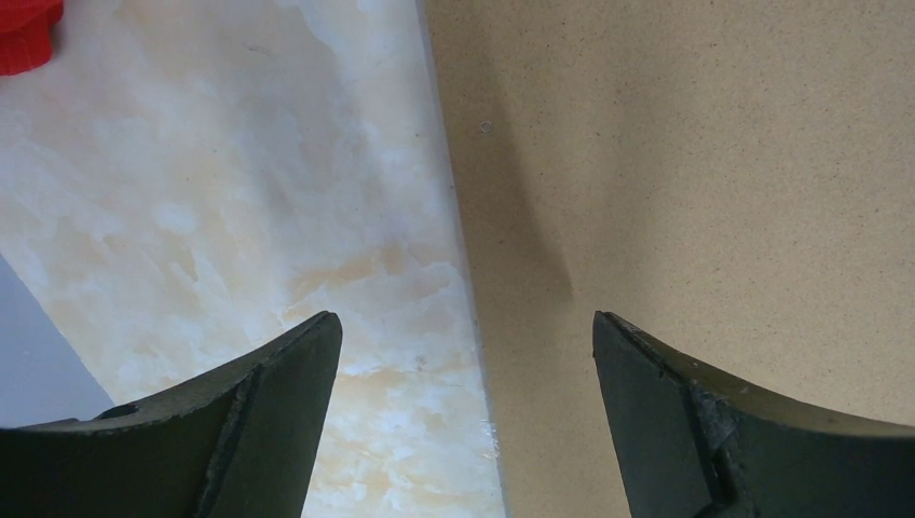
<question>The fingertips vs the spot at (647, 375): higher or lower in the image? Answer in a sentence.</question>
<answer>In the image, the fingertips appear higher than the spot at (647, 375).</answer>
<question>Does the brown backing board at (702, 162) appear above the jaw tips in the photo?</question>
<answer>Yes.</answer>
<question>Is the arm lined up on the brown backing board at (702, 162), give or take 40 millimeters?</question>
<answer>no</answer>
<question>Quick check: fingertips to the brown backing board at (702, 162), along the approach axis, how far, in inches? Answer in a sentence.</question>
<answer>The forward distance from the fingertips along the tool axis to the brown backing board at (702, 162) is 1.3 inches.</answer>
